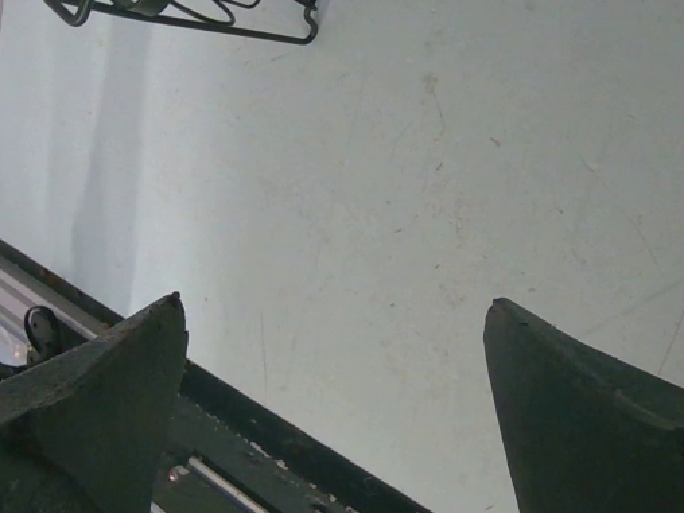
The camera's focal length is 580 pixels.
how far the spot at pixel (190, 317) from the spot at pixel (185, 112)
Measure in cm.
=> 17.1cm
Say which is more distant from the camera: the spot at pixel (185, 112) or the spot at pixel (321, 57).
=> The spot at pixel (185, 112)
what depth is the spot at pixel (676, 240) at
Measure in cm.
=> 29.8cm
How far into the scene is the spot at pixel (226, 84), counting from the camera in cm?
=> 44.6cm
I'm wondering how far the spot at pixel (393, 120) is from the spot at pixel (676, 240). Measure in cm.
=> 17.8cm
